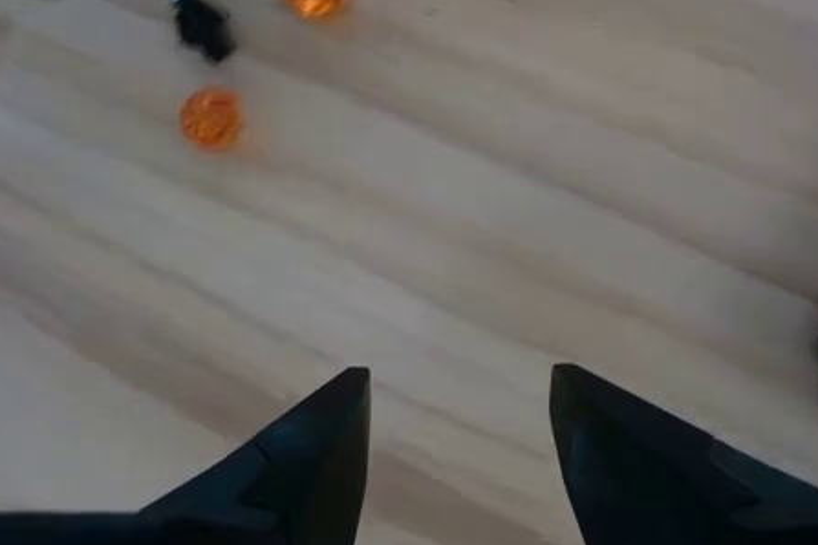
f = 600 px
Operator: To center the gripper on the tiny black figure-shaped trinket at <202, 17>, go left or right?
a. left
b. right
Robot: a. left
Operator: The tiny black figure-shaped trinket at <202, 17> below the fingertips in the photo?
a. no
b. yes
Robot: a. no
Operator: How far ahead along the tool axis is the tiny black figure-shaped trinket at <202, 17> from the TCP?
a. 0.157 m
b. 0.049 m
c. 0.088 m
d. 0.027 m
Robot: a. 0.157 m
